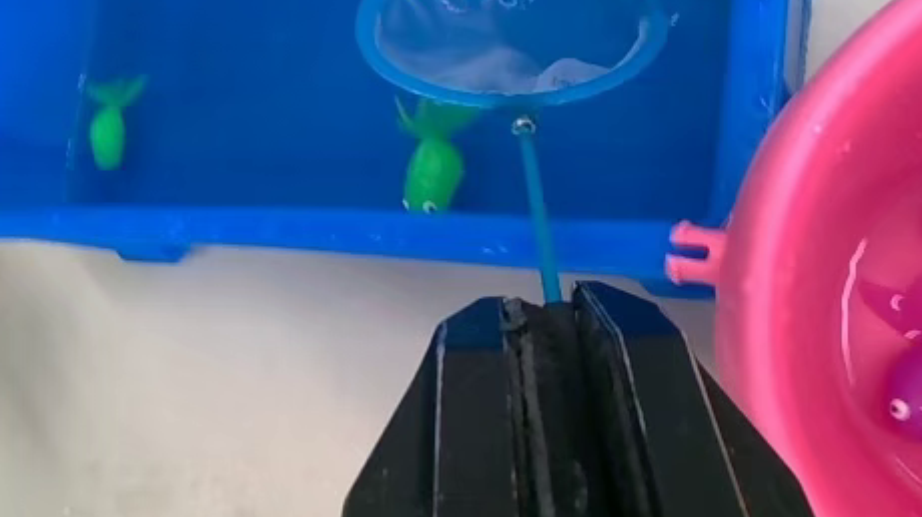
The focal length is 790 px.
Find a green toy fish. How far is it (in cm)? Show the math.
Location: (107, 133)
Endpoints: (116, 82), (122, 162)
Apparent size = sqrt((122 - 116)^2 + (162 - 82)^2) = 80 px
Real size ≈ 3.3 cm
Distance from the camera = focal length * real size / apparent size = 790 * 3.3 / 80 = 32.6 cm
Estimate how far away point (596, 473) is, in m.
0.067
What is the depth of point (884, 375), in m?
0.175
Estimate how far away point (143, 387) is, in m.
0.322
